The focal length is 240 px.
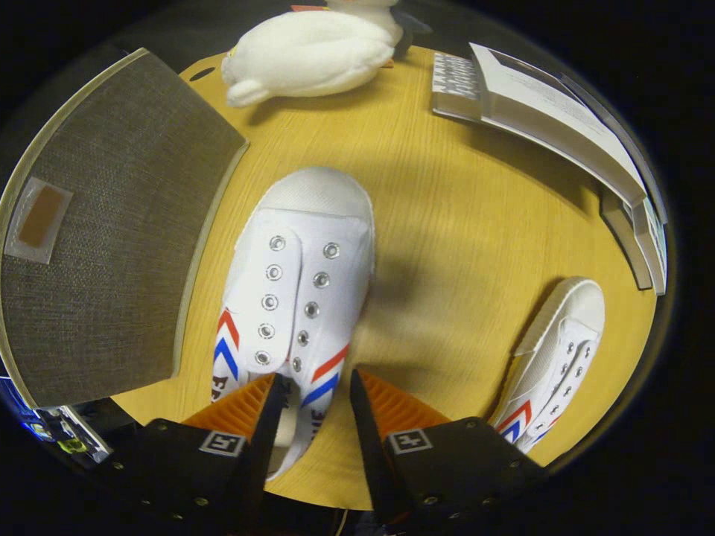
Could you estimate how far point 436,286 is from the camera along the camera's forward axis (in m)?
0.194

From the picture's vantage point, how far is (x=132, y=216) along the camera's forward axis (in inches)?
3.96

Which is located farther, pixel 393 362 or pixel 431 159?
pixel 431 159

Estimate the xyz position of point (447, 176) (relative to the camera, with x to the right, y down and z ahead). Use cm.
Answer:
(9.0, -10.0, 21.0)

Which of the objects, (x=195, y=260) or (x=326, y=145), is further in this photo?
(x=326, y=145)

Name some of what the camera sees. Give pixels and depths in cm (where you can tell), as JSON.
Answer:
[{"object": "plush toy", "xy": [310, 52]}, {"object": "table", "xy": [430, 223], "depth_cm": 20.3}, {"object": "box", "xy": [109, 223]}]

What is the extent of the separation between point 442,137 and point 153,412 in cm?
49.5

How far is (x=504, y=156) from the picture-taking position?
20.9 cm

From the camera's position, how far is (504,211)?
204mm

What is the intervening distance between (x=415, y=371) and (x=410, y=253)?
0.365 ft

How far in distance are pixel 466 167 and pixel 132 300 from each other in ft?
1.040

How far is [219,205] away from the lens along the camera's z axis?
7.76 inches

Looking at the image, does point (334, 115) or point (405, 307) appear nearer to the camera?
point (405, 307)

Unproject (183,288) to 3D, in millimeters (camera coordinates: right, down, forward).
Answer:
(-154, 20, 178)

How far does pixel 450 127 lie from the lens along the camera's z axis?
0.216 metres

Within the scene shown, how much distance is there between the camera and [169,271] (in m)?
0.153

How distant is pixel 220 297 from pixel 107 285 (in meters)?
0.104

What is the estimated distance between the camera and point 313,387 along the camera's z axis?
0.134m
